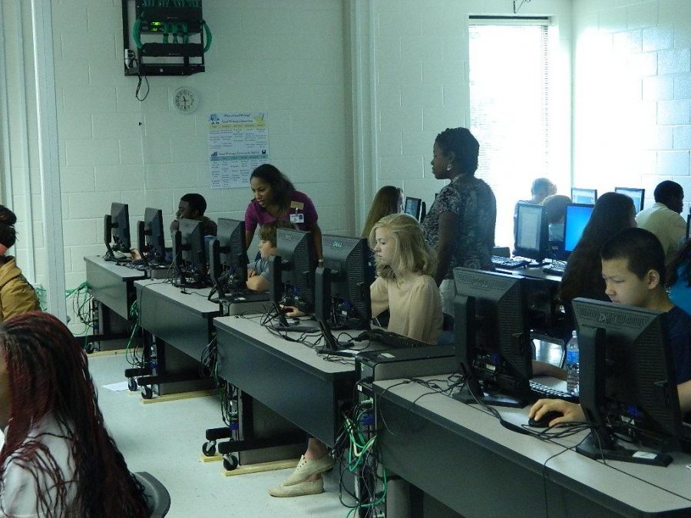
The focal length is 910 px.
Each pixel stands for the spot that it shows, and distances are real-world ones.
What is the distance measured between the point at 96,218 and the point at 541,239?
3.43m

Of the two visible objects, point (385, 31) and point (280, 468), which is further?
point (385, 31)

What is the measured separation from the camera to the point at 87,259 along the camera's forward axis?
7.02 m

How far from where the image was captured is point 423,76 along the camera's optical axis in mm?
7926

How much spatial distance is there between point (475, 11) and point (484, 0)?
0.45 ft

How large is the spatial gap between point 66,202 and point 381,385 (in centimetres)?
474

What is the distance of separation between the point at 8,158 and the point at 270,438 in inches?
144

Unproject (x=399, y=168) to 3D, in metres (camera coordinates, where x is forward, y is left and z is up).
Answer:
(7.91, -0.47, 0.79)

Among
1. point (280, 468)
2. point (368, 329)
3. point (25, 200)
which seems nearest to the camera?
point (368, 329)

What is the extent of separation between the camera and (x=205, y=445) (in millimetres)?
4422

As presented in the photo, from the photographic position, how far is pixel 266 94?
759cm

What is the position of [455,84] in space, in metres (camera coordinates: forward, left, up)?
(8.02, -0.97, 1.55)

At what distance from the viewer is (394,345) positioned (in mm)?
3393

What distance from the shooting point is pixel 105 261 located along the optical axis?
6742 millimetres

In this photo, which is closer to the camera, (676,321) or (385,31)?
(676,321)

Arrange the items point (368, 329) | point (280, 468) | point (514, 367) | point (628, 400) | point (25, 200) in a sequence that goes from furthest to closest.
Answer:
1. point (25, 200)
2. point (280, 468)
3. point (368, 329)
4. point (514, 367)
5. point (628, 400)

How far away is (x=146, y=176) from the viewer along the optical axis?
7277 millimetres

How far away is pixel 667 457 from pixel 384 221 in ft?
6.32

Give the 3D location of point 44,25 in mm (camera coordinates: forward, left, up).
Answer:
(4488, 1489, 1153)

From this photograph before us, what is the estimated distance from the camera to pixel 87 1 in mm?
6980

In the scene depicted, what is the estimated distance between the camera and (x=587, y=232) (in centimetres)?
436

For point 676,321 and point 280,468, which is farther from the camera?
point 280,468

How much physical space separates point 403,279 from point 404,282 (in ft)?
0.05
